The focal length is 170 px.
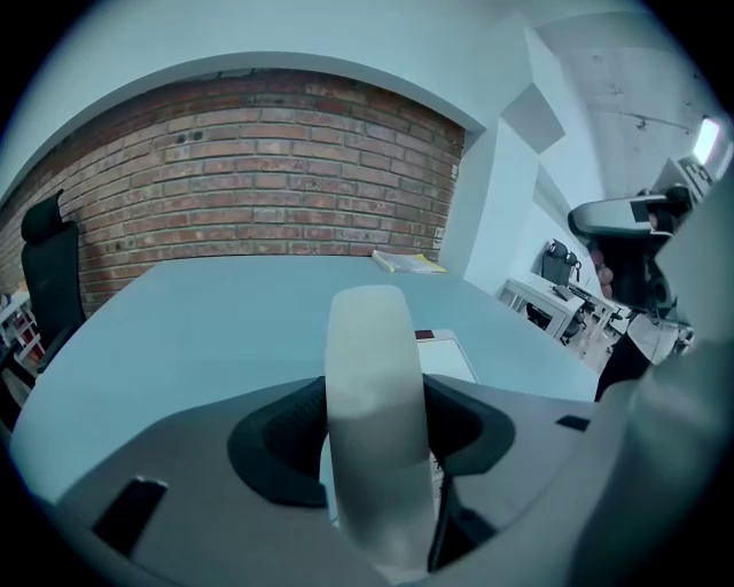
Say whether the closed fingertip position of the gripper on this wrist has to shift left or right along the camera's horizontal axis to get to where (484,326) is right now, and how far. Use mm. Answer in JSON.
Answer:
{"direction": "right", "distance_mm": 264}

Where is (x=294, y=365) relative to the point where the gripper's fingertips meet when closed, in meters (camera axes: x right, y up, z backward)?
(-0.109, -0.047, -0.104)

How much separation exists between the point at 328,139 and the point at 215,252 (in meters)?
0.577

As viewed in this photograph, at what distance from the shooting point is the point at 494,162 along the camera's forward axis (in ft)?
1.678

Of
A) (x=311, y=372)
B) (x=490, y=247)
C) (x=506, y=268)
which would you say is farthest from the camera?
(x=506, y=268)

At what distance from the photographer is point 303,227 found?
595 millimetres

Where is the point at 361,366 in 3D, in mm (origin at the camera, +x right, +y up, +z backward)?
(-3, -34, -75)

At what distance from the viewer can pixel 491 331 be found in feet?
1.122

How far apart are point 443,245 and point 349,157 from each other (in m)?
0.595

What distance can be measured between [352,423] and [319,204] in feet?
2.153

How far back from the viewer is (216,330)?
0.767 ft

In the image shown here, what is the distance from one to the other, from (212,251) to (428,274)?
82.0 centimetres

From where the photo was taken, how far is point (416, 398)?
7.2 cm

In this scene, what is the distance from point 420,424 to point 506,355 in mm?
324

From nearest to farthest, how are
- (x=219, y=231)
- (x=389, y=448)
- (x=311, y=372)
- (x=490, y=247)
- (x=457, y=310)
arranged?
(x=389, y=448) → (x=311, y=372) → (x=457, y=310) → (x=219, y=231) → (x=490, y=247)

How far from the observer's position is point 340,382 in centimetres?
7.5

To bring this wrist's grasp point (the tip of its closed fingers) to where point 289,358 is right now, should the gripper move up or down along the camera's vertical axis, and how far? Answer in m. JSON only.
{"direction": "down", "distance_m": 0.041}

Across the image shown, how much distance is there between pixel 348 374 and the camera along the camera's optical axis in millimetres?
75

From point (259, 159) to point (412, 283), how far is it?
0.652m

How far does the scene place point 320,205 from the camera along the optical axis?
1.904 ft

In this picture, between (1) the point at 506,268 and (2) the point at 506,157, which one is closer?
(2) the point at 506,157

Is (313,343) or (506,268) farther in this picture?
(506,268)

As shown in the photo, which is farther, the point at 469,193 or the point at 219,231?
the point at 469,193

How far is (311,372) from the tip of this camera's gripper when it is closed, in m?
0.140

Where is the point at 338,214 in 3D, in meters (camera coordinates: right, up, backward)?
(-0.113, 0.291, -0.618)

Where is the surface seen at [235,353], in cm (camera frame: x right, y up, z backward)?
(-19.3, -9.0, -20.7)

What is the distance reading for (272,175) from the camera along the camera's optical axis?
476mm
